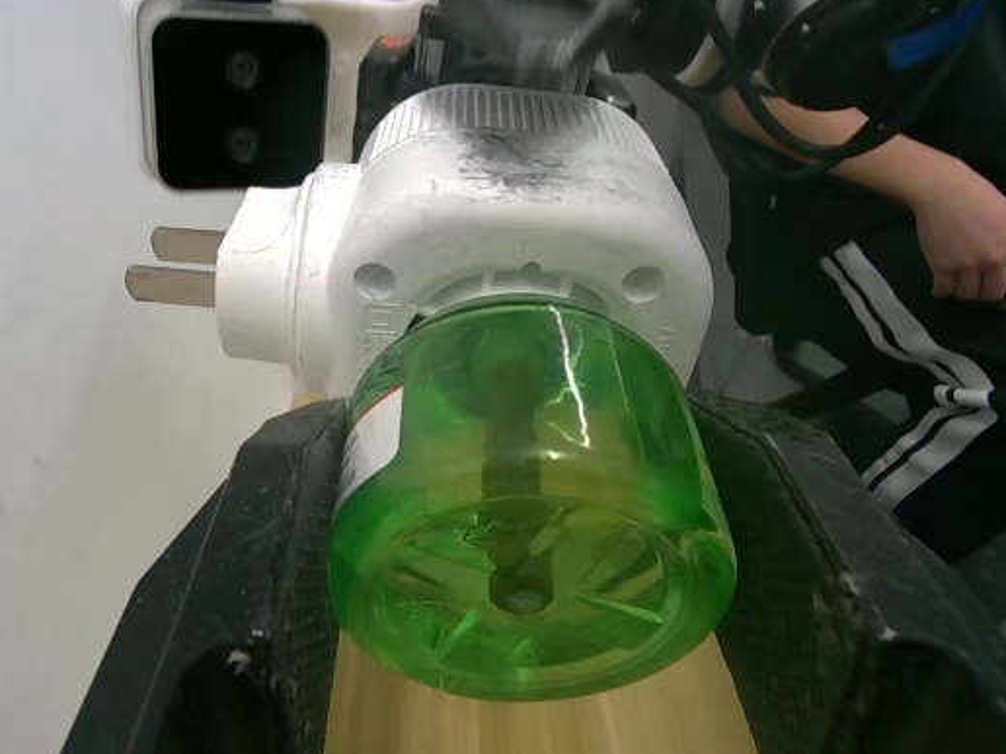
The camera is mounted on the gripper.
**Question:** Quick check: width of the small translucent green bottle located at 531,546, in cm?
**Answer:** Approx. 3.7 centimetres

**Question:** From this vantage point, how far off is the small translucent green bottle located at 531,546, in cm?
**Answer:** Approx. 7.4 centimetres

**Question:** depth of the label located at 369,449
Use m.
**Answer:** Approx. 0.080 metres

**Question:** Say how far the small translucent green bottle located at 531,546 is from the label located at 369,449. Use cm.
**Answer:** Approx. 1.9 centimetres

